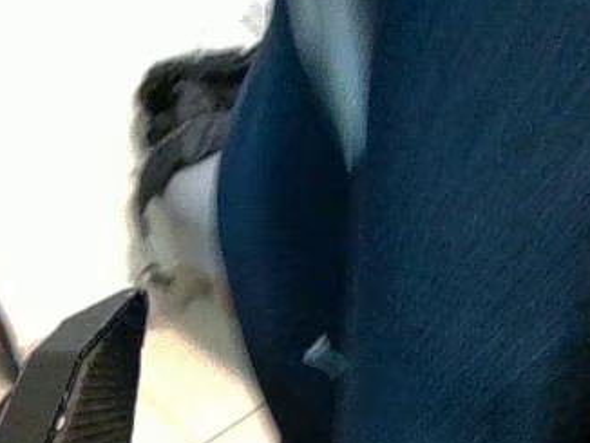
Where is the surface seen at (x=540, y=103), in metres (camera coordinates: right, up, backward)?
(0.024, 0.012, -0.072)

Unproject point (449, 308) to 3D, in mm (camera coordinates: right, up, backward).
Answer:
(17, -9, -78)

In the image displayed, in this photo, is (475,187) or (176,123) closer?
(475,187)

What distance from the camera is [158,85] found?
41.34 inches

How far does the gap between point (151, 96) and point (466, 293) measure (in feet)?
3.35

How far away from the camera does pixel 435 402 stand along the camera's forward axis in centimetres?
7.7

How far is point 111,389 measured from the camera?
0.09 m

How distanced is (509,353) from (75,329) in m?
0.06

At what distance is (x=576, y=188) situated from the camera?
7.5 centimetres

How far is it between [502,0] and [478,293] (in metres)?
0.03

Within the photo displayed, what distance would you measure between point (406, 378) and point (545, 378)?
0.01 m

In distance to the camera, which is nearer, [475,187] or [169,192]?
[475,187]

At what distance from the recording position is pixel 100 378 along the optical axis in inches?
3.53

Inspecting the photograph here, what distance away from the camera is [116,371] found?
9.6 cm

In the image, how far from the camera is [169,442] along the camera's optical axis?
1.02 metres

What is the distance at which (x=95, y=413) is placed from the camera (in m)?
0.09

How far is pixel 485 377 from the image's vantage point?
7.6 cm

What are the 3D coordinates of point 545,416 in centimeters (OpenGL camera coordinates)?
(2.5, -2.0, -7.4)
